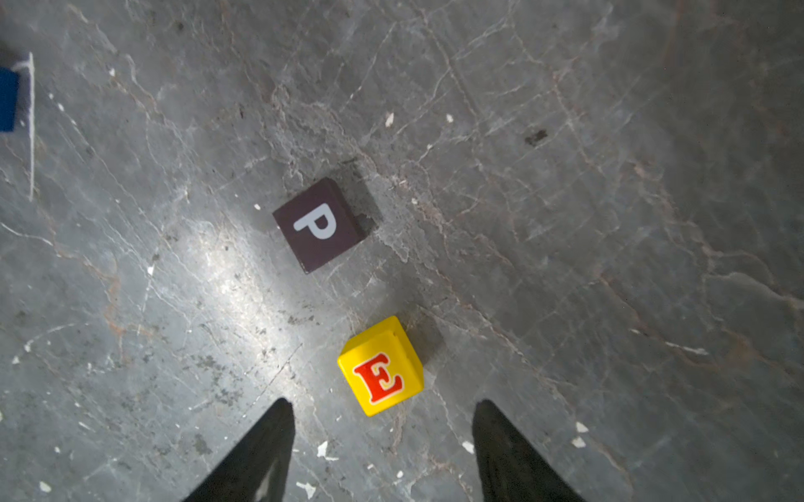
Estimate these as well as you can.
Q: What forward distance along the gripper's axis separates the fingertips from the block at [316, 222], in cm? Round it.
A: 5
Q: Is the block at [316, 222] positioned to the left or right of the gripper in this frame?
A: left
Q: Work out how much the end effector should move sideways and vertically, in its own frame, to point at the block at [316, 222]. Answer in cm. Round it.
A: left by 3 and up by 4
